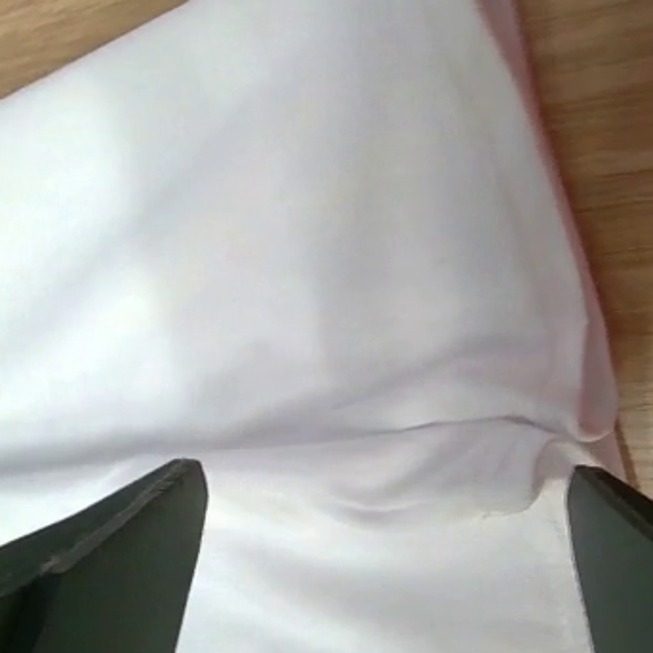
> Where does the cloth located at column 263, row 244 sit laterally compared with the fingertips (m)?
left by 0.03
